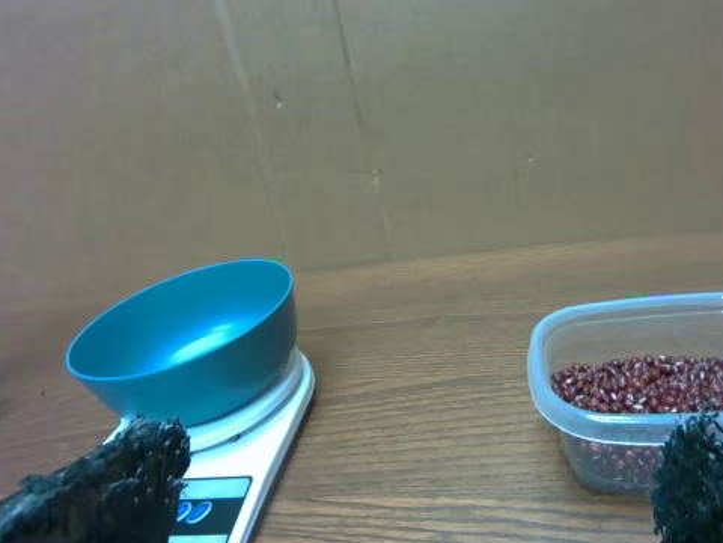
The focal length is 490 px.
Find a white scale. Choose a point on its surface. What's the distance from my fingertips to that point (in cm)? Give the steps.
Where the fingertips would meet: pixel (427, 449), depth ≈ 9.5 cm
White scale: pixel (240, 444), depth ≈ 34.6 cm
Ahead = object depth − fingertip depth = 34.6 − 9.5 = 25.1 cm
Right of the fingertips ≈ -13.3 cm
Down from the fingertips ≈ 8.9 cm
Total distance = √(ahead² + right² + down²) = √(25.1² + (-13.3)² + 8.9²) = 29.8 cm
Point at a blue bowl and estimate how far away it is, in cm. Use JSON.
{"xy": [166, 347], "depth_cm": 43.0}
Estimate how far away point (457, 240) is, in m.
0.63
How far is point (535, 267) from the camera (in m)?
0.56
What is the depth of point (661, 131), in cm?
54.2
